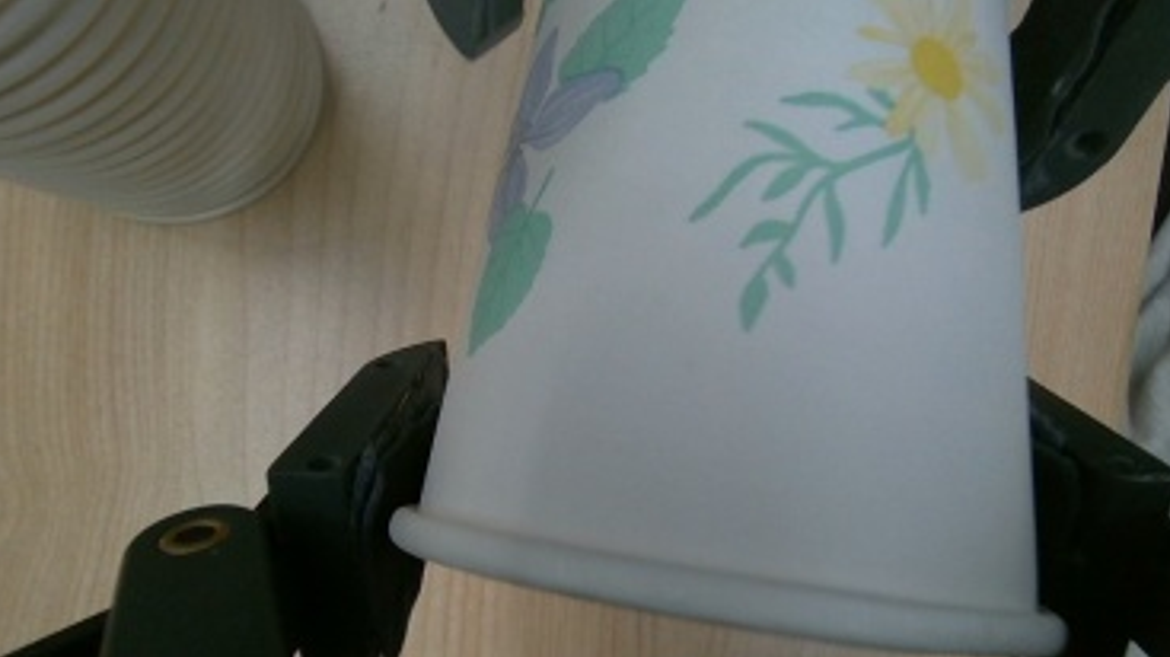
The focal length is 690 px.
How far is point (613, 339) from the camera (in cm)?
6.3
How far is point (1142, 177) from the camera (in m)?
0.20
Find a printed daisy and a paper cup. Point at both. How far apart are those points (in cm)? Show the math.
Printed daisy: pixel (938, 74), depth ≈ 6.7 cm
Paper cup: pixel (734, 451), depth ≈ 5.8 cm
Gap in the image plane ≈ 4.2 cm
Depth gap = 6.7 - 5.8 = 0.9 cm
Total distance = sqrt(gap in the image plane^2 + depth gap^2) = sqrt(4.2^2 + 0.9^2) = 4.3 cm
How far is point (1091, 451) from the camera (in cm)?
7.6
